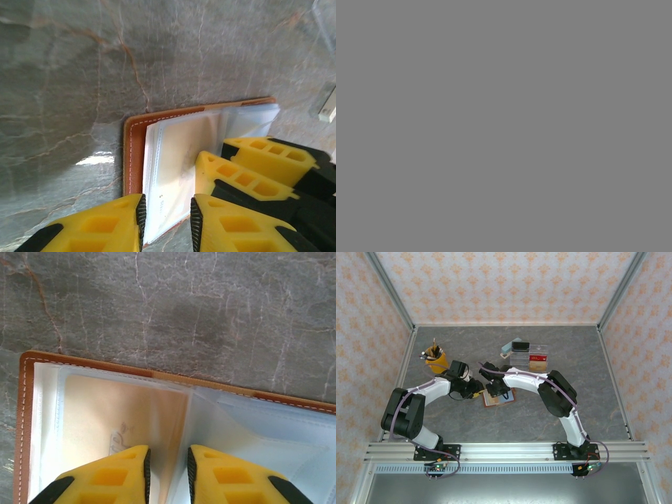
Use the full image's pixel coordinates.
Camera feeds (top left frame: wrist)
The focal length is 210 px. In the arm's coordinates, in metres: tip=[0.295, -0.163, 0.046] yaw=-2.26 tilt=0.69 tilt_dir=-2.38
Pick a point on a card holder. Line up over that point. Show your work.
Card holder: at (133, 152)
Spot straight below the gripper: (131, 166)
Error right in the picture ≈ 0.003 m
Error up in the picture ≈ 0.009 m
Picture right, in the arm's axes = (cos(yaw), sin(yaw)) = (cos(-2.26), sin(-2.26)) = (-0.636, -0.772)
Picture up, in the arm's axes = (-sin(yaw), cos(yaw)) = (0.772, -0.636)
Move = error right · picture right + error up · picture up = 0.003 · (-0.636, -0.772) + 0.009 · (0.772, -0.636) = (0.005, -0.008) m
New position = tip + move = (0.295, -0.163) + (0.005, -0.008) = (0.300, -0.171) m
Length of the move = √(0.005² + (-0.008)²) = 0.009 m
Already lined up (within 0.02 m)? 0.009 < 0.02, so yes
